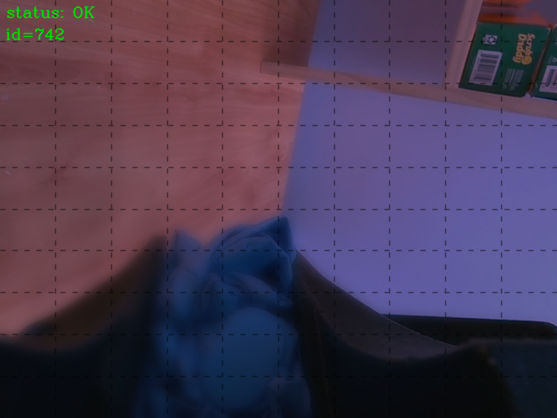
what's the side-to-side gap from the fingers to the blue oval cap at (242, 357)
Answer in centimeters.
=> It's 0.5 cm to the right.
